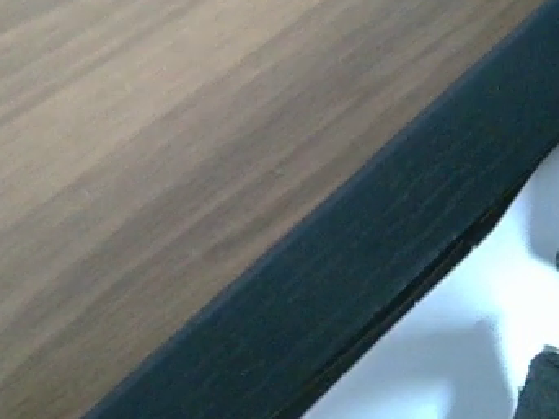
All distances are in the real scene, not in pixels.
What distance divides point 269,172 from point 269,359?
0.139 ft

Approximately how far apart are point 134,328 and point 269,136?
1.80 inches

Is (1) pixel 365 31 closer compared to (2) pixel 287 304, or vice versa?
(2) pixel 287 304

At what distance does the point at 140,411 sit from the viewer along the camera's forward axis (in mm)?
94

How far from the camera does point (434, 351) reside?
0.381ft

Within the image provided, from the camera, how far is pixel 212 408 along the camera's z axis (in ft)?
0.311

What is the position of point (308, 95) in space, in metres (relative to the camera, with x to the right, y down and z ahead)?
(0.006, -0.023, 0.131)

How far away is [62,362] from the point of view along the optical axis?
11.7 centimetres

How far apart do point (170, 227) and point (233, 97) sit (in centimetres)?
3.0

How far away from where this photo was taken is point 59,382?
0.381 ft

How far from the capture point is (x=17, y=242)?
121 millimetres

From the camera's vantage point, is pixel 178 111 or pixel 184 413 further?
pixel 178 111

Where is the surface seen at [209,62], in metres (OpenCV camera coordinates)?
(-0.015, -0.031, 0.131)

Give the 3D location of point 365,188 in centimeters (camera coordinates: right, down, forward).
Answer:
(1.3, -0.3, 10.3)

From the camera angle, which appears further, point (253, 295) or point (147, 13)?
point (147, 13)

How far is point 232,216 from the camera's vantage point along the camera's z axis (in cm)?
12.5

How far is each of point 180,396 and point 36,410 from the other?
0.037 metres

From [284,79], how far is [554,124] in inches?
2.02

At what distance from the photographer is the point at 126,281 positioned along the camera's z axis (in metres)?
0.121

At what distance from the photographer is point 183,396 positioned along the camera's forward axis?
3.73 inches

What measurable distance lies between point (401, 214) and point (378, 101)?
0.037 meters
